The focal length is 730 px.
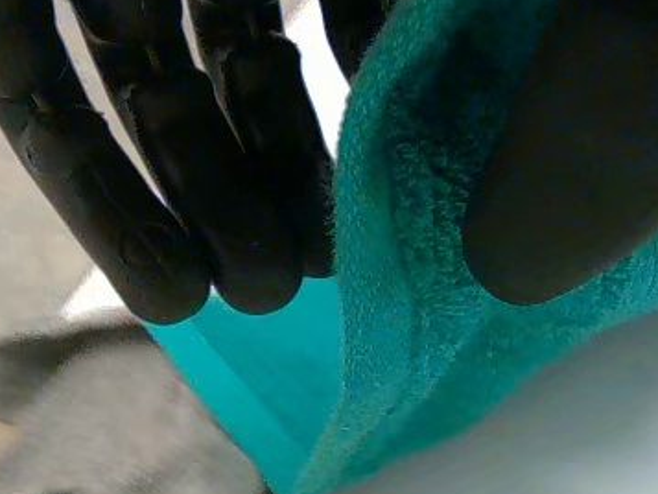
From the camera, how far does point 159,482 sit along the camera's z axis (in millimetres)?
230

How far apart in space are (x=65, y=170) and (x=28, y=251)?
53.9cm

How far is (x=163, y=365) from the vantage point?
32.8 cm

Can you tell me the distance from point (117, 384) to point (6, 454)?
68 mm

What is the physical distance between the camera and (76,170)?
119 millimetres

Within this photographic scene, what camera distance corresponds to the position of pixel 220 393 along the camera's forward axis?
284 millimetres

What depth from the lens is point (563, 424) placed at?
0.677 feet

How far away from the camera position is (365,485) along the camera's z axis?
9.06 inches

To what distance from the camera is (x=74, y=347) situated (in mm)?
368

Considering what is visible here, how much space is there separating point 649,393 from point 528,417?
0.117ft

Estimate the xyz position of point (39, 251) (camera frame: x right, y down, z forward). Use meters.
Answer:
(-0.246, 0.005, 0.620)

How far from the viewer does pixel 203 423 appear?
28.0 centimetres

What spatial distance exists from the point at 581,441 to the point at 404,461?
0.057m

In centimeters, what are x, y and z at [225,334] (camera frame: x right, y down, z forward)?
(-4.5, 3.8, 31.2)

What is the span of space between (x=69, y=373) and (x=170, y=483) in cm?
15.5

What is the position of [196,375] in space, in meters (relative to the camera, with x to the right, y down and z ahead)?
(-0.055, 0.053, 0.296)

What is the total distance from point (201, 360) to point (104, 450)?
0.059 metres

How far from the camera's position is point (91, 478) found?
293mm
